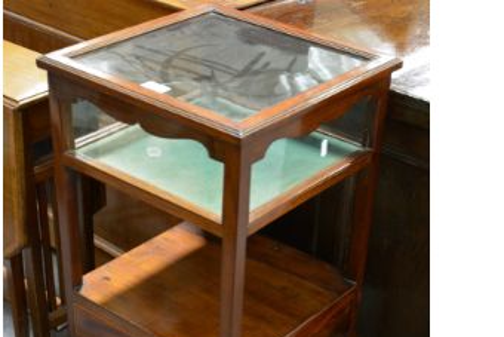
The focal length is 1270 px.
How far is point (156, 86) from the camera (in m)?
1.850
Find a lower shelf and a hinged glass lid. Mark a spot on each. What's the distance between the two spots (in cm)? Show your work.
Lower shelf: at (187, 312), depth ≈ 212.3 cm
Hinged glass lid: at (223, 63), depth ≈ 193.4 cm
Gap in the image plane ≈ 38.9 cm
Depth gap = 212.3 − 193.4 = 18.9 cm
Total distance = √(gap in the image plane² + depth gap²) = √(38.9² + 18.9²) = 43.2 cm
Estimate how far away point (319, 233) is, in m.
2.368
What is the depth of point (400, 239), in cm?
225.6
